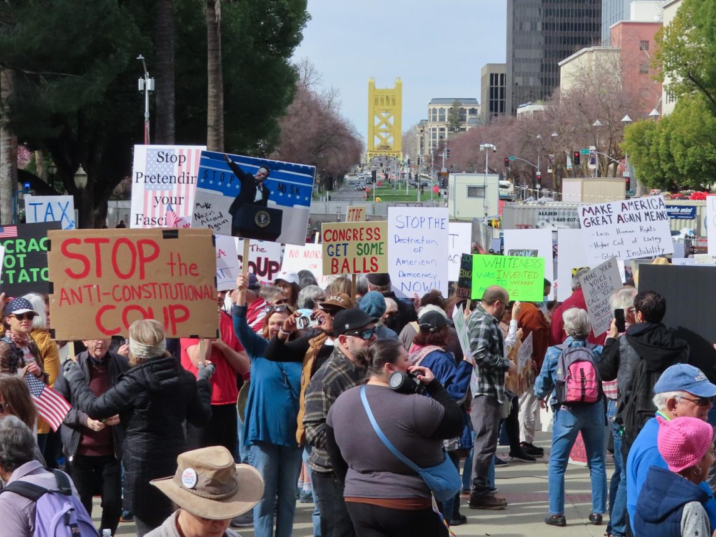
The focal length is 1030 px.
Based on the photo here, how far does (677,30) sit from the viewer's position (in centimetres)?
5364

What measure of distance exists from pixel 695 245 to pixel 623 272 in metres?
22.3

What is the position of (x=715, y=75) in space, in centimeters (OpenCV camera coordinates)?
(1822, -984, 5267)

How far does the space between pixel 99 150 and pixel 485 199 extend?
21.4 meters

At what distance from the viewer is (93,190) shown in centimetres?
3782

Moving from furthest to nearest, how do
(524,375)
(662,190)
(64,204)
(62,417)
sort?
(662,190), (64,204), (524,375), (62,417)

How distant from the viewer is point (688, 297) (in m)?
6.58

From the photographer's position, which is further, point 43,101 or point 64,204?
point 43,101

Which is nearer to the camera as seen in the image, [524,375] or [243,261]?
[243,261]

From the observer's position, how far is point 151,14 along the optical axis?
33.8 meters

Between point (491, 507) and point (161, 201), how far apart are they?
435 centimetres

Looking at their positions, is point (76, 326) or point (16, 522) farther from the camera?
point (76, 326)

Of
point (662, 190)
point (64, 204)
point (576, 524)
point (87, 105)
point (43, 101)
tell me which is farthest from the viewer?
point (662, 190)

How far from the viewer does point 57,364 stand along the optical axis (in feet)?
24.4

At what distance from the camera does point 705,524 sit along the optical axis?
3843 millimetres

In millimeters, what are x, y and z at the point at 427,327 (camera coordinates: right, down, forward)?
(445, 377, 6636)

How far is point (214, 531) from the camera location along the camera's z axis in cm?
342

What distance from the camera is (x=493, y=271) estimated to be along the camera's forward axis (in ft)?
37.5

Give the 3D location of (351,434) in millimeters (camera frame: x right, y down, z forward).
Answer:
(-28, 750, 4664)

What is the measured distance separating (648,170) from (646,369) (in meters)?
55.4

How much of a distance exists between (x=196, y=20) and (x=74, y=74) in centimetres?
552

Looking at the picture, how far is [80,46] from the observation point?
27.2 meters

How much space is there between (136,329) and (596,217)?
717 cm
